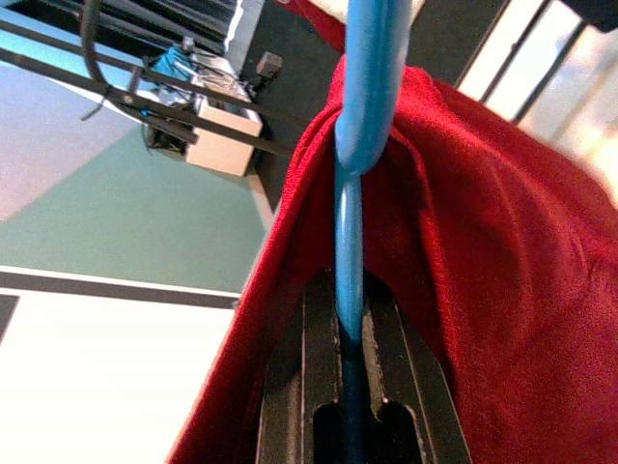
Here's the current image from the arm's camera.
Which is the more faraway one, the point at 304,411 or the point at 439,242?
the point at 439,242
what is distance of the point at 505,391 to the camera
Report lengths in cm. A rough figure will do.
10 cm
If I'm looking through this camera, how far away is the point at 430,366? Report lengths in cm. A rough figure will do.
7 cm
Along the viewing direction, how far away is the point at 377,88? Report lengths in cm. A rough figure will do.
7 cm
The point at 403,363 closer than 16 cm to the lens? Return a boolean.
true
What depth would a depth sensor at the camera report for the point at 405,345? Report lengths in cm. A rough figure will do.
7 cm
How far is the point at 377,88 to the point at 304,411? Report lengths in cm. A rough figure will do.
6 cm
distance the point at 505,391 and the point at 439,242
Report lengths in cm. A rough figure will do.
5 cm
